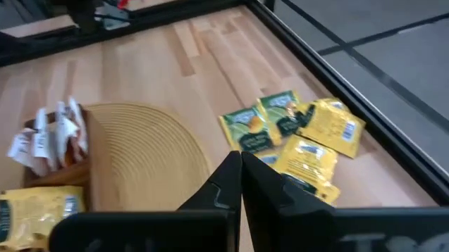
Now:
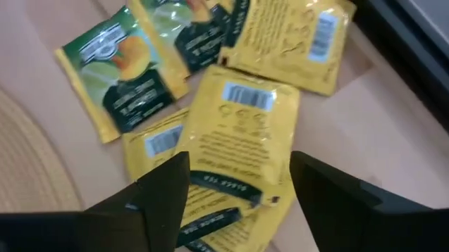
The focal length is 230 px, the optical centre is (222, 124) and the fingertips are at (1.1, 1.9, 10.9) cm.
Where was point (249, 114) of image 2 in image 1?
[311, 155]
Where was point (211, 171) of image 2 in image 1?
[291, 175]
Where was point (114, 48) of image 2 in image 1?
[248, 119]
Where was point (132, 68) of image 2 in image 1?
[255, 129]
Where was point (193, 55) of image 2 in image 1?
[284, 129]
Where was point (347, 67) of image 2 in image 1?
[362, 147]
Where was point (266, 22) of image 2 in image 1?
[321, 120]
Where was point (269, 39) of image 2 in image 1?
[322, 127]
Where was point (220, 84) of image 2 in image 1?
[297, 141]
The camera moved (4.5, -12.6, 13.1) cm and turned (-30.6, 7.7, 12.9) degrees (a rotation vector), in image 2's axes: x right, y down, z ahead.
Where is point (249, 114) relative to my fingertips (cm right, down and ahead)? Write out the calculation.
In image 1: (311, 155)
Lens distortion: small
Without the rotation = (311, 155) rotated by (30.6, -7.7, -12.9) degrees = (274, 10)
Shift in y = 10 - 114 = -104 px
Pixels from centre = 10 - 124 = -114 px
Depth = (focal length * move down - pixels from centre * move ahead) / shift = (230 * (-12.6) - (-114) * 13.1) / (-104) = (-2898 - (-1493.4)) / (-104) = -1404.6 / (-104) = 13.5 cm
Right of the camera = (x - centre x) * depth / focal length = (249 - 222) * 13.5 / 230 = 1.6 cm
Down from the camera = (y - centre y) * depth / focal length = (114 - 124) * 13.5 / 230 = -0.6 cm
Offset = (right, down, depth) - fingertips = (1.6, -0.6, 13.5) - (1.1, 1.9, 10.9) = (0.5, -2.5, 2.6) cm
Between the fingers? no
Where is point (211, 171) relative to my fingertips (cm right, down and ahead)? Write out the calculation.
In image 1: (291, 175)
Lens distortion: small
Without the rotation = (291, 175) rotated by (30.6, -7.7, -12.9) degrees = (256, 36)
Shift in y = 36 - 171 = -135 px
Pixels from centre = 36 - 124 = -88 px
Depth = (focal length * move down - pixels from centre * move ahead) / shift = (230 * (-12.6) - (-88) * 13.1) / (-135) = (-2898 - (-1152.8)) / (-135) = -1745.2 / (-135) = 12.9 cm
Right of the camera = (x - centre x) * depth / focal length = (211 - 222) * 12.9 / 230 = -0.6 cm
Down from the camera = (y - centre y) * depth / focal length = (171 - 124) * 12.9 / 230 = 2.6 cm
Offset = (right, down, depth) - fingertips = (-0.6, 2.6, 12.9) - (1.1, 1.9, 10.9) = (-1.7, 0.7, 2.0) cm
Between the fingers? no
